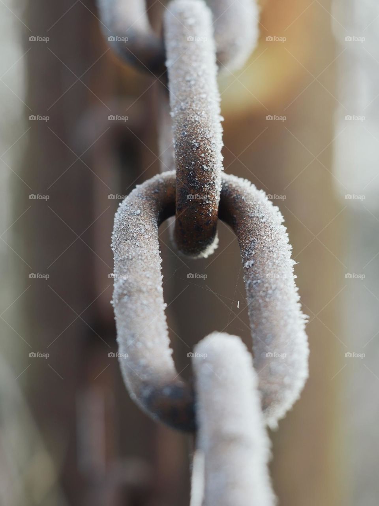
Prompt: Range to point [263, 338]?
Response: About 10.3 cm.

Prompt: Find the distance between the rusty chain link at [259, 291] and the camera.
Response: Maybe 10.6 cm.

Prompt: From where this photo was taken, how far away is point [137, 285]?
Response: Somewhere near 10.5 cm.

Prompt: Give me the depth of point [144, 213].
Response: The depth is 11.4 cm.

